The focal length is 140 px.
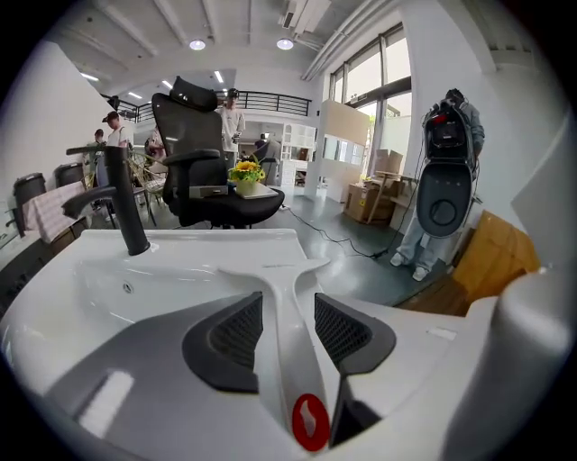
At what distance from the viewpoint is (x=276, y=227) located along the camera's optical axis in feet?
4.76

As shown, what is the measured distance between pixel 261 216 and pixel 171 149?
0.56m

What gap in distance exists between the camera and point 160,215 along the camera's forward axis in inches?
56.94

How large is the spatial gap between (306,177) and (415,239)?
2.52 metres

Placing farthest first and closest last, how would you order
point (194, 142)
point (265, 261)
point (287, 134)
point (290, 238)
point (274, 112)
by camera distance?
point (274, 112)
point (287, 134)
point (194, 142)
point (290, 238)
point (265, 261)

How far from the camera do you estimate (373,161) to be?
8.317ft

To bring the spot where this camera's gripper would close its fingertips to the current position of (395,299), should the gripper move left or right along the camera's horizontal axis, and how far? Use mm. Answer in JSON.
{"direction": "right", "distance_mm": 675}

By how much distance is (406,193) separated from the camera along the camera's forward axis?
5.111 feet

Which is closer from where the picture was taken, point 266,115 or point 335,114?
point 335,114

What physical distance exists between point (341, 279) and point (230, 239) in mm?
809

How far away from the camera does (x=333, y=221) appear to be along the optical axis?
1754 mm

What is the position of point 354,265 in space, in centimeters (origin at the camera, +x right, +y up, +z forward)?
(51.4, -27.5, 97.5)

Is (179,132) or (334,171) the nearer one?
(179,132)

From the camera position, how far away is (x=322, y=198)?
2974 millimetres

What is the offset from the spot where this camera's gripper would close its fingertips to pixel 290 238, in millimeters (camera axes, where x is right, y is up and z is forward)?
(-3, 37, 158)

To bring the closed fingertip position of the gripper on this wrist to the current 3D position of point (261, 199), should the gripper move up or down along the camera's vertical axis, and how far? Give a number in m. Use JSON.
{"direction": "up", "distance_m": 0.208}

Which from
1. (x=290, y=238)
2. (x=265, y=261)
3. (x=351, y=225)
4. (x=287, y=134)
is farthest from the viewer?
(x=287, y=134)

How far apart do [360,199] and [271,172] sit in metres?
1.30

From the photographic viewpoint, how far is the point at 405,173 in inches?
65.39

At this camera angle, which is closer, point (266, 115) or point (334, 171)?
point (334, 171)

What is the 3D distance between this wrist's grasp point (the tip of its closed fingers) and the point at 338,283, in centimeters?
81.4

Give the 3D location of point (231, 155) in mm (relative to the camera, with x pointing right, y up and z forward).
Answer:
(-825, 1085, 1757)

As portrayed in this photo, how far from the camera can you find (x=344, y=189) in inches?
105.56

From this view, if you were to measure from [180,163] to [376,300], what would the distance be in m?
1.13

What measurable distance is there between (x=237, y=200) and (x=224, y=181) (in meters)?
0.42

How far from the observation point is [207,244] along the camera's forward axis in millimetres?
226

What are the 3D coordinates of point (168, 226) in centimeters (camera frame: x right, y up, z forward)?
(-130.5, 3.6, 120.6)
